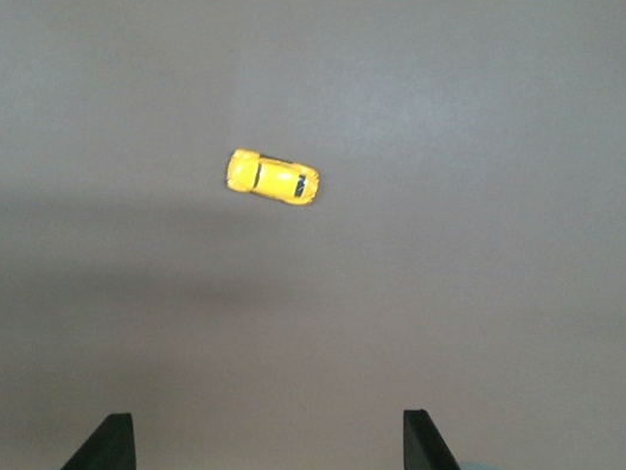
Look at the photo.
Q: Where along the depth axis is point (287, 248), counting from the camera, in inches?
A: About 22.2 in.
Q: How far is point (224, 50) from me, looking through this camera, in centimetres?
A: About 52.5 cm.
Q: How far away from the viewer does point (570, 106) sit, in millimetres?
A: About 542 mm.
